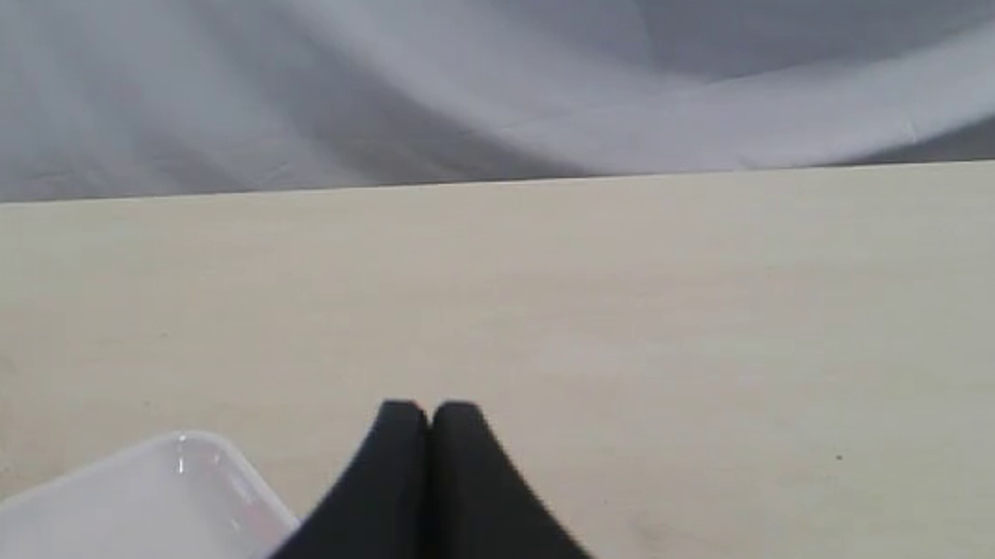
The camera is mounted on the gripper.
Query: Could you work out the full three-part move from my fingertips to the tray at pixel (39, 545)? Reply in plain English.
Result: The gripper-frame move from the fingertips to the tray at pixel (39, 545) is 0.156 m to the left, 0.188 m down and 0.227 m forward.
